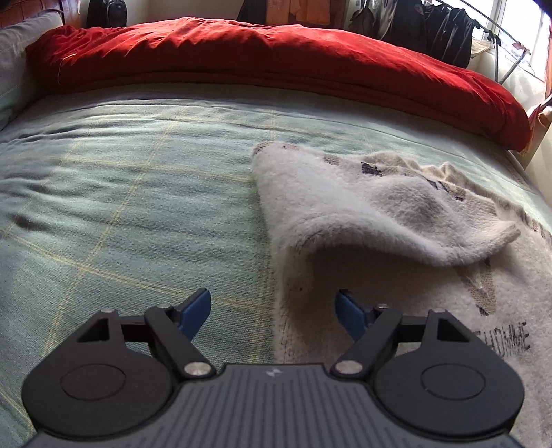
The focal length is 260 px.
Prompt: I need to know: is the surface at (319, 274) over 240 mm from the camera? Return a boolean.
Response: False

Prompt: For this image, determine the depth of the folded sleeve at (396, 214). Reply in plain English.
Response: About 229 mm from the camera.

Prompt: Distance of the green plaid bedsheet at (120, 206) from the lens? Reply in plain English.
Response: It's about 235 mm away.

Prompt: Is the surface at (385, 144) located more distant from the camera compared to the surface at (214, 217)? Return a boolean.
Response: True

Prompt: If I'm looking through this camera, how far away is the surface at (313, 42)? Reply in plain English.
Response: About 484 mm from the camera.

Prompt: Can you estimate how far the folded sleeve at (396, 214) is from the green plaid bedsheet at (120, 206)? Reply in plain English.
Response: The distance is about 280 mm.

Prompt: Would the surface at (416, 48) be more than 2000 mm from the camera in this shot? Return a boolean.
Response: False

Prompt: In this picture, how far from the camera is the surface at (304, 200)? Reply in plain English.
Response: The depth is 169 mm.

